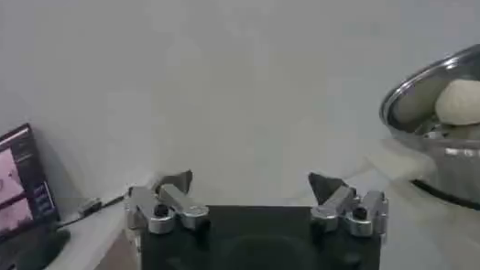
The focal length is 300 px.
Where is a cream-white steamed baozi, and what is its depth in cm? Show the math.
Location: (470, 102)
Edge pixels: (469, 80), (469, 124)
Size in the image = 124 − 80 = 44 px
Real size ≈ 6.1 cm
Depth = focal length × real size / size in the image = 300 × 6.1 / 44 = 41.6 cm
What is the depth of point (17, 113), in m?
0.775
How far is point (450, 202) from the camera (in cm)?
30.0
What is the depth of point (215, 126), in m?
0.714
